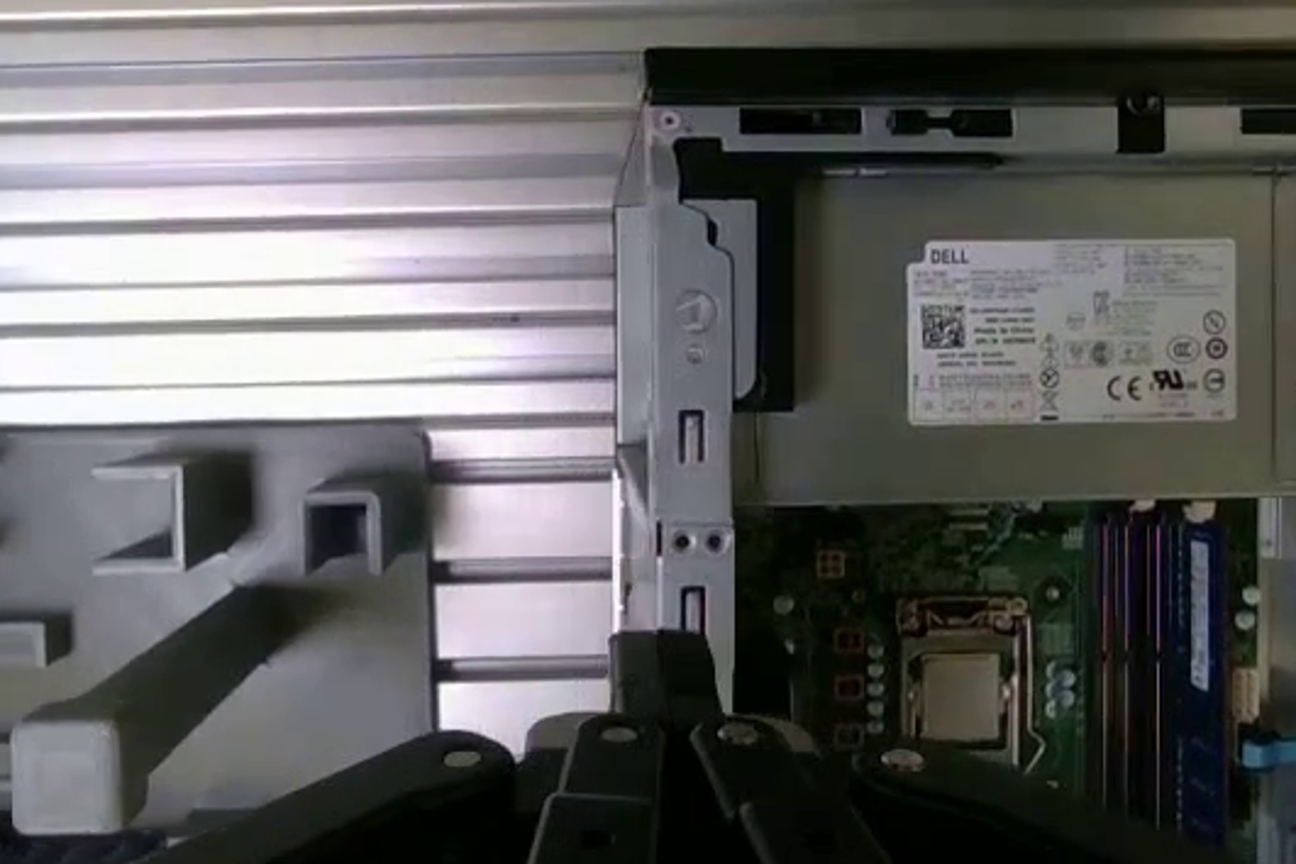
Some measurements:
### How wide does the hand have to open to take the power supply label?
1.6 inches

### Need to know how long the power supply label is before moving on.
3.1 inches

### Tell me the distance between the camera and the power supply label.
8.8 inches

